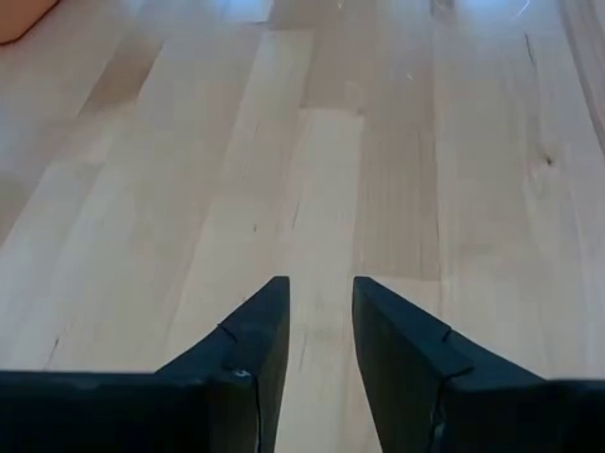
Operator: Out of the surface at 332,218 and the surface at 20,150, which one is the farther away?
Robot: The surface at 20,150.
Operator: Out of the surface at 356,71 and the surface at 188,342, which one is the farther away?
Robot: The surface at 356,71.
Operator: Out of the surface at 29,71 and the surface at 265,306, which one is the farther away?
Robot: The surface at 29,71.
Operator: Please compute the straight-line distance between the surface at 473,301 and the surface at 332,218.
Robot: 87mm.
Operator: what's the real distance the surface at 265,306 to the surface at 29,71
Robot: 408mm.
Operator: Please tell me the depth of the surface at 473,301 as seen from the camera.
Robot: 207mm.
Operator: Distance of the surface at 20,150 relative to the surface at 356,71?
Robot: 269mm.
